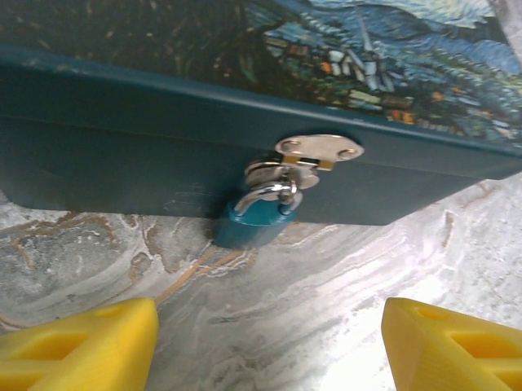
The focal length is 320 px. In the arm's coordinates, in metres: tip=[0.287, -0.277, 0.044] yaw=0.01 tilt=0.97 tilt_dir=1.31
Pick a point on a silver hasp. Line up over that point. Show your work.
Silver hasp: at (318, 150)
Going straight down, the gripper lands at: (240, 324)
Gap right in the picture ≈ -0.002 m
Gap up in the picture ≈ 0.034 m
Picture right, in the arm's axes = (cos(yaw), sin(yaw)) = (cos(0.01), sin(0.01)) = (1.000, 0.010)
Picture up, in the arm's axes = (-sin(yaw), cos(yaw)) = (-0.010, 1.000)
Move = gap right × picture right + gap up × picture up = -0.002 × (1.000, 0.010) + 0.034 × (-0.010, 1.000) = (-0.002, 0.034) m
Target = tip + move = (0.287, -0.277) + (-0.002, 0.034) = (0.285, -0.243) m
Length of the move = √((-0.002)² + 0.034²) = 0.034 m
Lined up before the move (within 0.02 m)? 0.034 ≥ 0.02, so no
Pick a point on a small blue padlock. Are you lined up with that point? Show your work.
Small blue padlock: at (254, 221)
Going straight down, the gripper lands at: (240, 324)
Gap right in the picture ≈ -0.005 m, ignoring height (the point only appears right of the landing spot because of the viewpoint)
Gap up in the picture ≈ 0.030 m
Picture right, in the arm's axes = (cos(yaw), sin(yaw)) = (cos(0.01), sin(0.01)) = (1.000, 0.010)
Picture up, in the arm's axes = (-sin(yaw), cos(yaw)) = (-0.010, 1.000)
Move = gap right × picture right + gap up × picture up = -0.005 × (1.000, 0.010) + 0.030 × (-0.010, 1.000) = (-0.005, 0.030) m
Target = tip + move = (0.287, -0.277) + (-0.005, 0.030) = (0.282, -0.247) m
Length of the move = √((-0.005)² + 0.030²) = 0.030 m
Lined up (within 0.02 m)? 0.030 ≥ 0.02, so no
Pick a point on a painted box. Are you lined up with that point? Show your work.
Painted box: at (122, 138)
Going straight down, the gripper lands at: (240, 324)
Gap right in the picture ≈ -0.047 m
Gap up in the picture ≈ 0.034 m
Picture right, in the arm's axes = (cos(yaw), sin(yaw)) = (cos(0.01), sin(0.01)) = (1.000, 0.010)
Picture up, in the arm's axes = (-sin(yaw), cos(yaw)) = (-0.010, 1.000)
Move = gap right × picture right + gap up × picture up = -0.047 × (1.000, 0.010) + 0.034 × (-0.010, 1.000) = (-0.047, 0.034) m
Target = tip + move = (0.287, -0.277) + (-0.047, 0.034) = (0.240, -0.243) m
Length of the move = √((-0.047)² + 0.034²) = 0.058 m
Lined up (within 0.02 m)? 0.058 ≥ 0.02, so no
